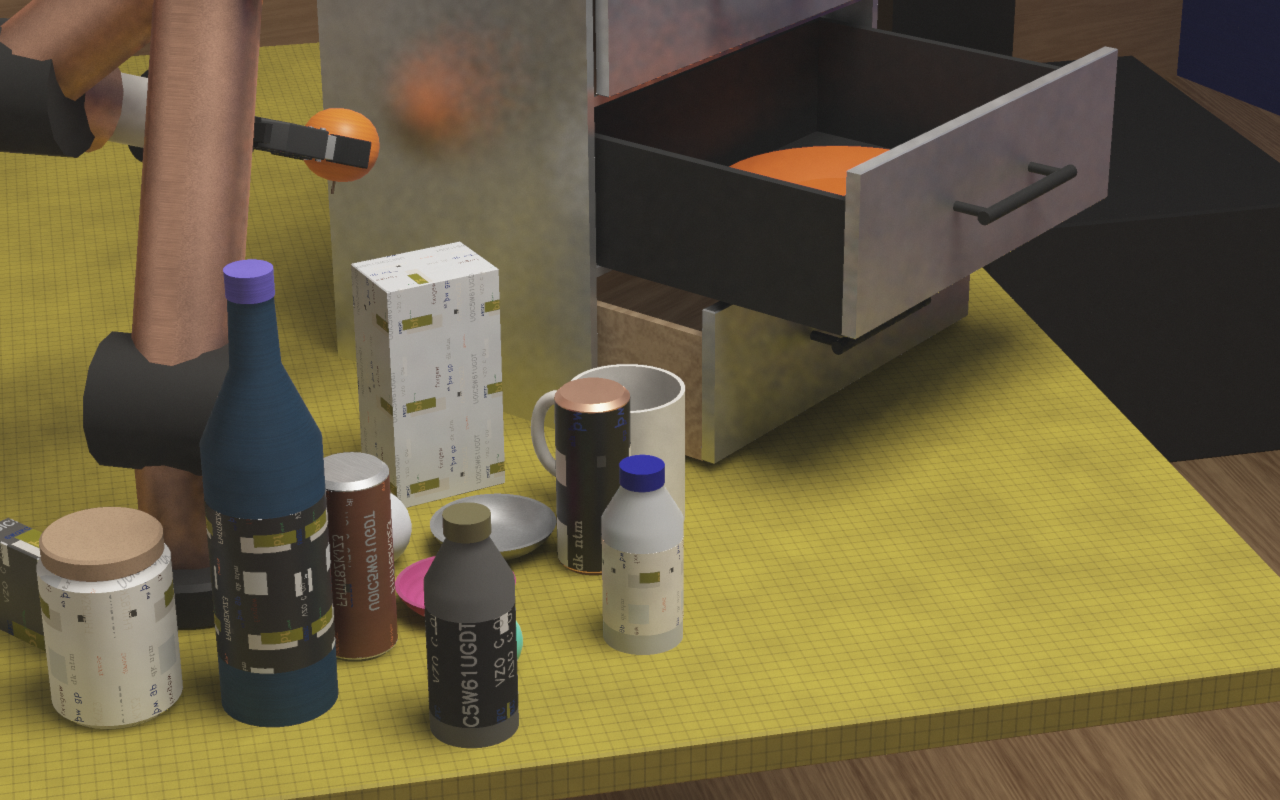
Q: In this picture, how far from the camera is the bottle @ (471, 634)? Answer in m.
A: 1.60 metres
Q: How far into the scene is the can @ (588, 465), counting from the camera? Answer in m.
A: 1.80 metres
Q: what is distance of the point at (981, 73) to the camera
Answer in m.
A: 2.14 metres
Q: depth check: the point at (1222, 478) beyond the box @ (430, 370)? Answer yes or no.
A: yes
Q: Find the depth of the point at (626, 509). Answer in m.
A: 1.71 metres
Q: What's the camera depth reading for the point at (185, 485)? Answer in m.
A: 1.75 metres
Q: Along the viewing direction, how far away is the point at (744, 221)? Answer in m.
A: 1.89 metres
